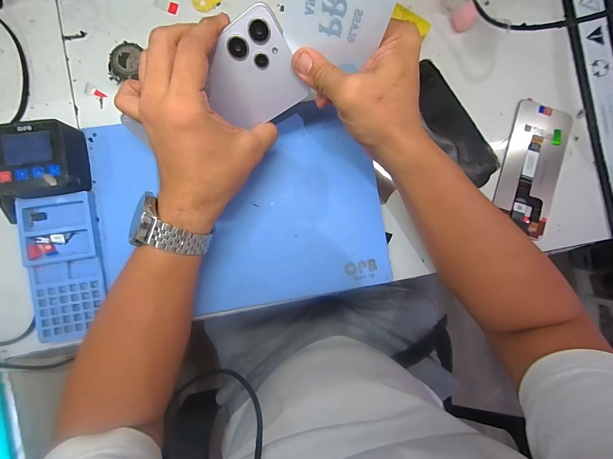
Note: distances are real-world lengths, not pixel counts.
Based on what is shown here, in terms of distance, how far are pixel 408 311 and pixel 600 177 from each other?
31.8 cm

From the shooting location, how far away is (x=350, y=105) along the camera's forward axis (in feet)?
0.64

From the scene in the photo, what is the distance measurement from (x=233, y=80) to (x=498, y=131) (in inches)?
12.30

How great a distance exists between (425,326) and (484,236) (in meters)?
0.30

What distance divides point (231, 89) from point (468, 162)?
0.27m

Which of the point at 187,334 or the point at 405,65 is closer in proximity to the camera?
the point at 405,65

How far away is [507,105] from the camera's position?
1.082 ft

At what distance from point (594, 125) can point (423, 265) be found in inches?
10.91

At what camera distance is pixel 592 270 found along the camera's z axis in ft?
3.52

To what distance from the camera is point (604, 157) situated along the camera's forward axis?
0.33 metres

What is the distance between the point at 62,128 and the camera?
0.26m

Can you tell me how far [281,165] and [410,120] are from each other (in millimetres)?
144

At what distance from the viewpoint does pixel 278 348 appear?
447 millimetres

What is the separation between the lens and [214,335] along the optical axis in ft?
1.58

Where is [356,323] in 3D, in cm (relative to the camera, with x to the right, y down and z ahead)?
(9.0, 16.8, 47.8)

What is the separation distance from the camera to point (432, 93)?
316 mm

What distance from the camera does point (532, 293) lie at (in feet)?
0.79

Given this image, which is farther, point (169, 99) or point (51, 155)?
point (51, 155)

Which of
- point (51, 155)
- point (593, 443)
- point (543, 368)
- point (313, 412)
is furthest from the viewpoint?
point (313, 412)

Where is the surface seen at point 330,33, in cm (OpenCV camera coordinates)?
(1.8, -14.5, 19.8)

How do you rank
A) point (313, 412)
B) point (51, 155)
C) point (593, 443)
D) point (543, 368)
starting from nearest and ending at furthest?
1. point (593, 443)
2. point (543, 368)
3. point (51, 155)
4. point (313, 412)

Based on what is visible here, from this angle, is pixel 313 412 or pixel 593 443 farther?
pixel 313 412

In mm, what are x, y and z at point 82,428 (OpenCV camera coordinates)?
(-190, 169, 227)
